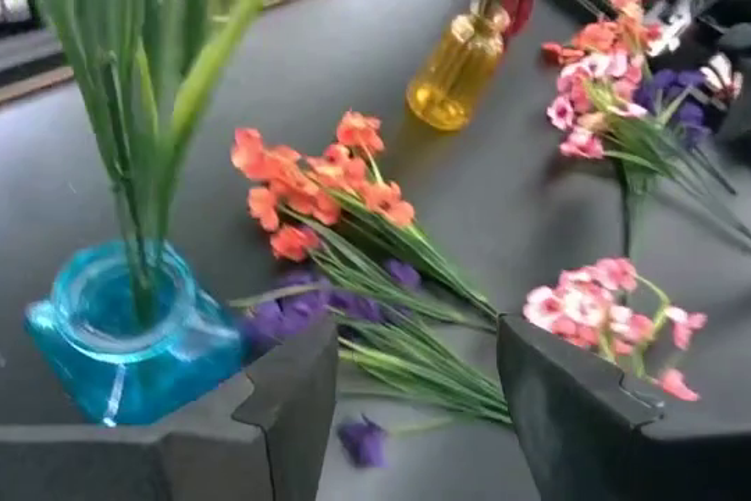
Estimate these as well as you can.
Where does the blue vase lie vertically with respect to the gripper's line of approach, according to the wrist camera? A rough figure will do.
That's 5 cm down, gripper frame.
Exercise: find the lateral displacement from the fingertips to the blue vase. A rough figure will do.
My estimate is 10 cm left.
